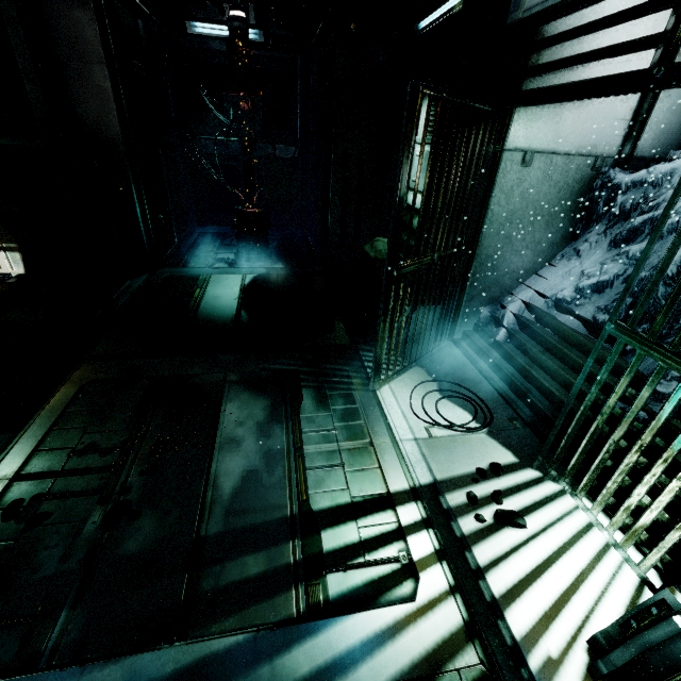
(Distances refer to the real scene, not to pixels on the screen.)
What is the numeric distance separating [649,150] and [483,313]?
9.10 ft

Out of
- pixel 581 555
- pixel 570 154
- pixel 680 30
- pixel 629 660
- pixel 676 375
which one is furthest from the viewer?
pixel 570 154

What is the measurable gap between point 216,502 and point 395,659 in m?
1.61

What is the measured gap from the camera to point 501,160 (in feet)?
13.2

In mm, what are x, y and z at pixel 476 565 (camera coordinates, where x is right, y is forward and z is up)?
(975, 2447, -1617)

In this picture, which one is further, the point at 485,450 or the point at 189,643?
the point at 485,450

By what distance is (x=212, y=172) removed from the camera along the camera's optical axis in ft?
26.7

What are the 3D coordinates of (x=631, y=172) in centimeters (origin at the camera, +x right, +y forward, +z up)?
(369, 432, 212)

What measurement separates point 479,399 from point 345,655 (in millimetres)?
2877

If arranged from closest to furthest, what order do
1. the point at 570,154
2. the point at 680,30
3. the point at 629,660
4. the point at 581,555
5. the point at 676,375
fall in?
the point at 629,660 → the point at 680,30 → the point at 581,555 → the point at 676,375 → the point at 570,154

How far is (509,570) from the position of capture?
2430 mm

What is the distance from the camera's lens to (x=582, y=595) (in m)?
2.32

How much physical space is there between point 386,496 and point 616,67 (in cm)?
515

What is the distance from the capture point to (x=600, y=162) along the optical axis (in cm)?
426

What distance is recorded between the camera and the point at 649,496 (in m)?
2.80

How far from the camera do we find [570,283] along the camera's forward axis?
14.4 feet

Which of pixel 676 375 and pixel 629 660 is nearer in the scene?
pixel 629 660

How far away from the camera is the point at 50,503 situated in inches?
104

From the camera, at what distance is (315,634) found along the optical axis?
6.73ft

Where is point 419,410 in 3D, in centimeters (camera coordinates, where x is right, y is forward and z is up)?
(90, 386, -79)

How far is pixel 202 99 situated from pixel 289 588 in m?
10.8

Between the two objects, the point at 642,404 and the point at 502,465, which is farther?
the point at 502,465

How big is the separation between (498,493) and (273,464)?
77.8 inches
